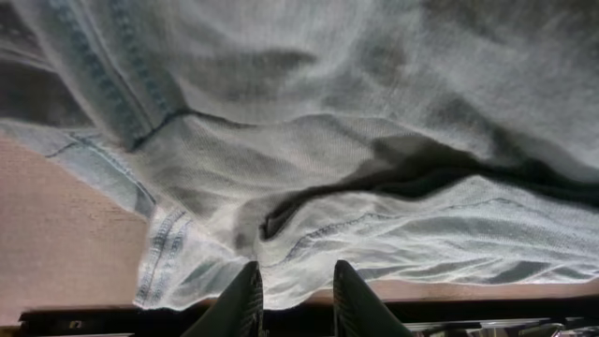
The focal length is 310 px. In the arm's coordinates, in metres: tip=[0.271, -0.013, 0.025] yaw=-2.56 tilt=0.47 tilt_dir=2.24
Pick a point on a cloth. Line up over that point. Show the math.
Cloth: pixel (362, 132)
Where the gripper would land: (294, 185)
Offset right in the image ≈ 0.021 m
Offset up in the image ≈ 0.025 m
Image right, in the arm's axes = (cos(yaw), sin(yaw)) = (cos(-2.56), sin(-2.56)) = (-0.836, -0.549)
Image up, in the arm's axes = (-sin(yaw), cos(yaw)) = (0.549, -0.836)
Move = offset right × image right + offset up × image up = 0.021 × (-0.836, -0.549) + 0.025 × (0.549, -0.836) = (-0.004, -0.032) m
Goal = tip + move = (0.271, -0.013) + (-0.004, -0.032) = (0.267, -0.045) m
Distance to move = √((-0.004)² + (-0.032)²) = 0.032 m
Lined up already (within 0.02 m)? 0.032 ≥ 0.02, so no
